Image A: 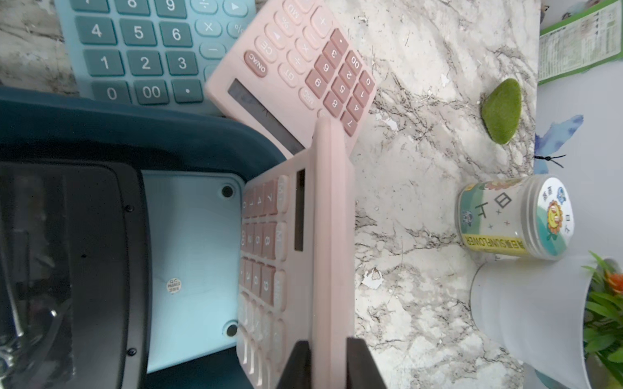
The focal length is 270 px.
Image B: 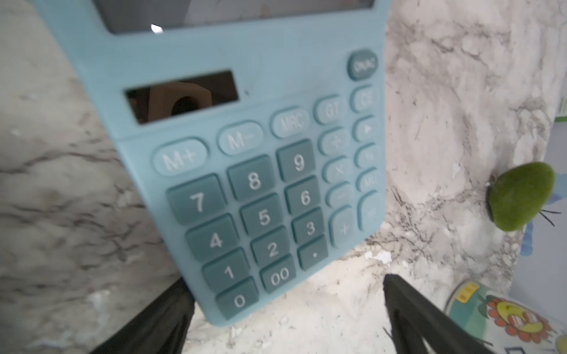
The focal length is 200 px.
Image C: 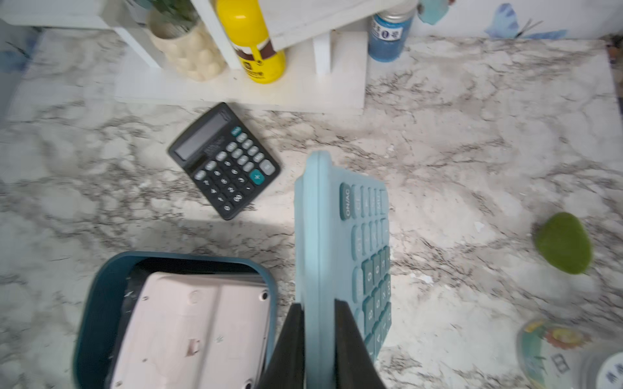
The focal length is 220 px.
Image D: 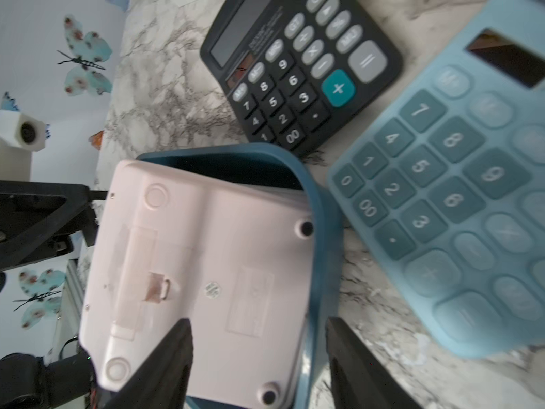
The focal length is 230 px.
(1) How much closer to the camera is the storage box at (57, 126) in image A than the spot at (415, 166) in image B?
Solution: 1.0 in.
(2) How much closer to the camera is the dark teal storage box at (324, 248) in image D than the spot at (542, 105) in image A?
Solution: 15.8 in.
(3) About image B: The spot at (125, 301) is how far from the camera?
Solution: 3.4 in.
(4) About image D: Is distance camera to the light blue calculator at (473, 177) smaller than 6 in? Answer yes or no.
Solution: Yes.
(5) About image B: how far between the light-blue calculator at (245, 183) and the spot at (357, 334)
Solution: 6.3 in.
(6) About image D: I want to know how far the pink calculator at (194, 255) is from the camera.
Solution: 4.7 in.
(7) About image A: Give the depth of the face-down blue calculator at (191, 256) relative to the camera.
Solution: 7.1 in.
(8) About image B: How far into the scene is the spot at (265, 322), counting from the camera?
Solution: 4.7 in.
